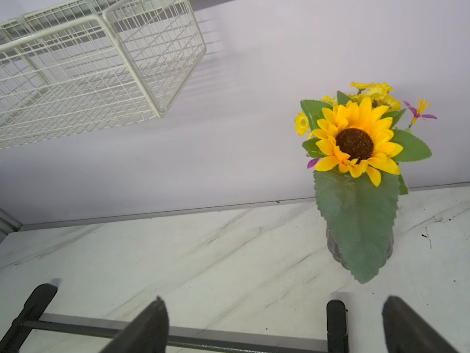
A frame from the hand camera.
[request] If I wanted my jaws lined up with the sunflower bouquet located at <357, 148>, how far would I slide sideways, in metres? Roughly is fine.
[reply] Right 0.08 m
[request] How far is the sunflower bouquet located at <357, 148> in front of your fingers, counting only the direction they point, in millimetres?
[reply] 156 mm
